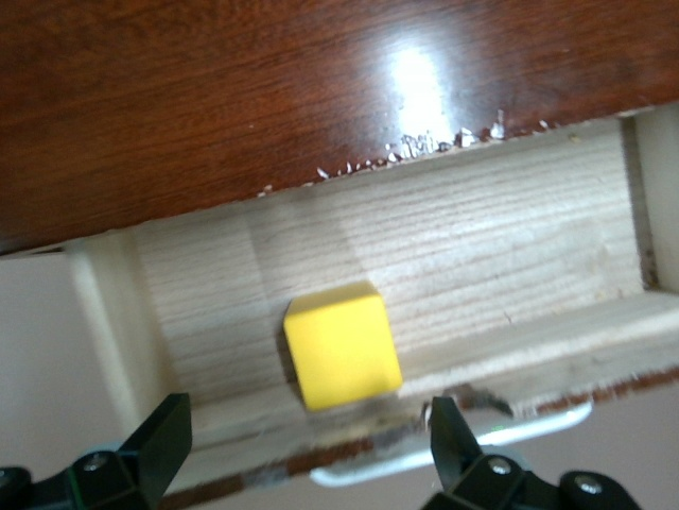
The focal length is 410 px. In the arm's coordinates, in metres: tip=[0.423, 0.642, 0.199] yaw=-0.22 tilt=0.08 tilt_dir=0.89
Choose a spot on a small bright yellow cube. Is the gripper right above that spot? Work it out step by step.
Small bright yellow cube: pixel (337, 334)
Spot straight below the gripper: (316, 377)
Error right in the image ~ 0.010 m
Error up in the image ~ 0.021 m
Image right, in the arm's axes = (cos(yaw), sin(yaw)) = (cos(-0.22), sin(-0.22)) = (0.976, -0.218)
Image up, in the arm's axes = (-sin(yaw), cos(yaw)) = (0.218, 0.976)
Move = error right * image right + error up * image up = 0.010 * (0.976, -0.218) + 0.021 * (0.218, 0.976) = (0.014, 0.018) m
Goal = tip + move = (0.423, 0.642) + (0.014, 0.018) = (0.437, 0.660) m
Distance to move = sqrt(0.014**2 + 0.018**2) = 0.023 m
Lined up (within 0.02 m)? 0.023 >= 0.02, so no
